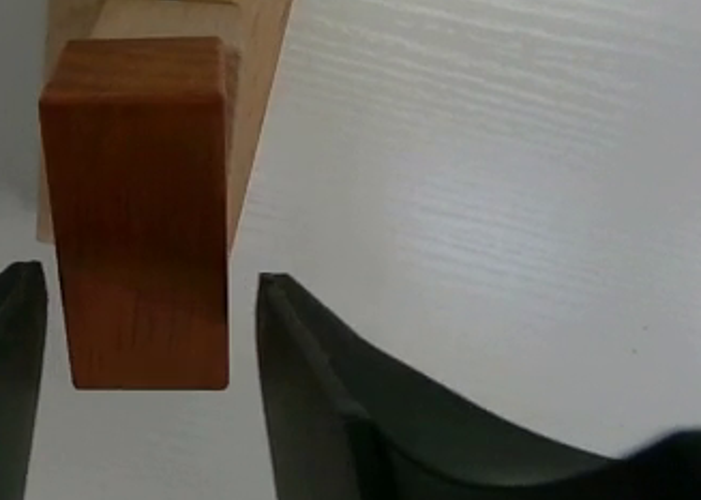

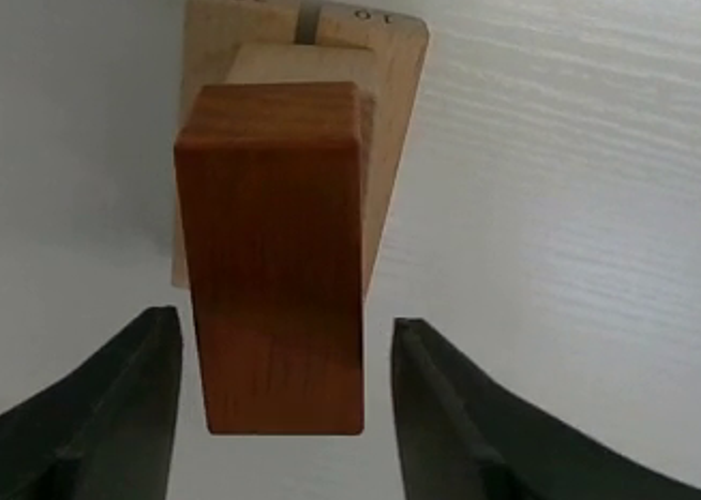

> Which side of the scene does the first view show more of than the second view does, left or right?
right
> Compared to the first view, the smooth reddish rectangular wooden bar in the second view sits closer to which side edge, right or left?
right
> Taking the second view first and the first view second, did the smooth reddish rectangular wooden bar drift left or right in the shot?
left
